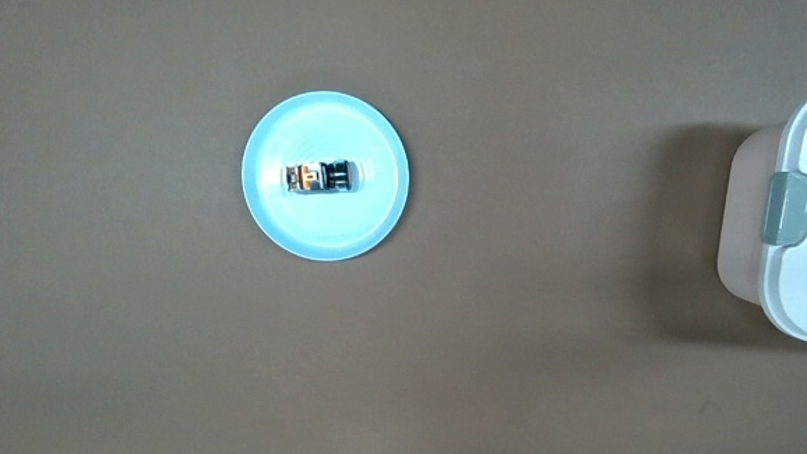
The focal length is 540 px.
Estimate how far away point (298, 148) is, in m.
0.603
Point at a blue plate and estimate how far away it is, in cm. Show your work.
Pixel: (314, 126)
Endpoints: (325, 92), (325, 260)
Size in pixels = 260 - 92 = 168 px
Physical size: about 18.4 cm
Distance from the camera = focal length * physical size / size in pixels = 540 * 18.4 / 168 = 59.1 cm
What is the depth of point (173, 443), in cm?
65.5
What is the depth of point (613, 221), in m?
0.633
